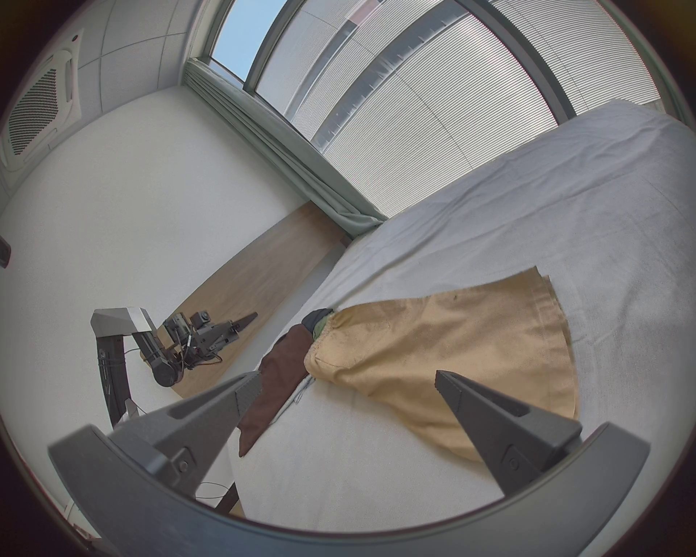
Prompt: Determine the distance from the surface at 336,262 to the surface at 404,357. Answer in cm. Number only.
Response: 115.8

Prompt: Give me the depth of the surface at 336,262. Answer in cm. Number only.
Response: 137.5

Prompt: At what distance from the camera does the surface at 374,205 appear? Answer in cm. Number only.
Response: 123.9

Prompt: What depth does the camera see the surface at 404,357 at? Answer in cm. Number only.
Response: 25.2

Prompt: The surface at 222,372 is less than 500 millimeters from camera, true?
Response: nope

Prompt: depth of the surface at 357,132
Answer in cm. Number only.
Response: 102.0

